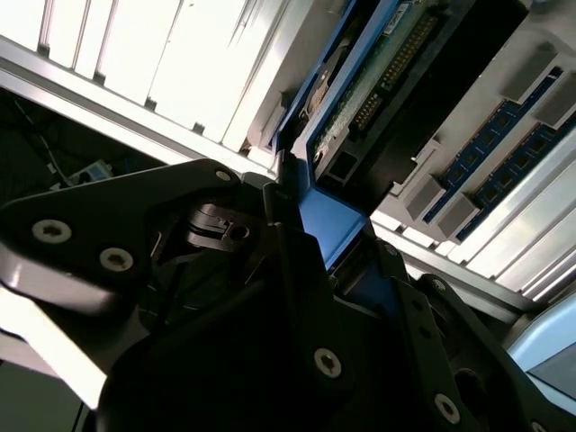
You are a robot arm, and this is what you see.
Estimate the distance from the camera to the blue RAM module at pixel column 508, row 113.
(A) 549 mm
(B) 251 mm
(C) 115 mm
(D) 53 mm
(B) 251 mm

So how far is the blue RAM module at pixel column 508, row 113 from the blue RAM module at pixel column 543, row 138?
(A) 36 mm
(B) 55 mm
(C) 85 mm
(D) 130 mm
(A) 36 mm

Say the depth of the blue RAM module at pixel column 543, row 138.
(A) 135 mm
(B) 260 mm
(B) 260 mm

